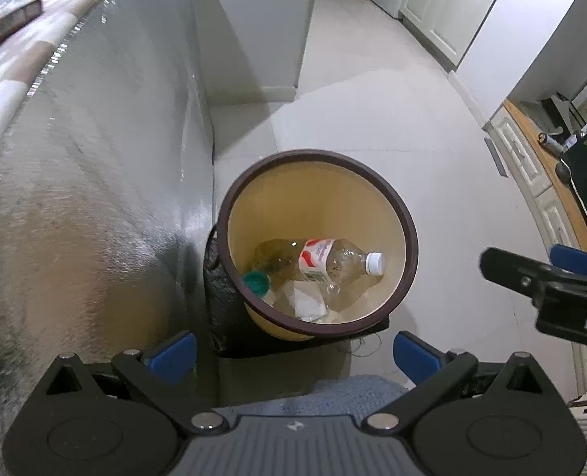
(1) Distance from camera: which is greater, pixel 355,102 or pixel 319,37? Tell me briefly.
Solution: Between pixel 319,37 and pixel 355,102, the one that lies farther from the camera is pixel 319,37.
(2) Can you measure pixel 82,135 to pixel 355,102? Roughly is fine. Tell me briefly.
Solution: The 3D distance between pixel 82,135 and pixel 355,102 comes to 50 inches.
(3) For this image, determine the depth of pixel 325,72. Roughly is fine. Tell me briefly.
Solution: The depth of pixel 325,72 is 51 inches.
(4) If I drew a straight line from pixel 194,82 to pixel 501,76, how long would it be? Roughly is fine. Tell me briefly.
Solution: Pixel 194,82 and pixel 501,76 sit about 58 inches from each other.
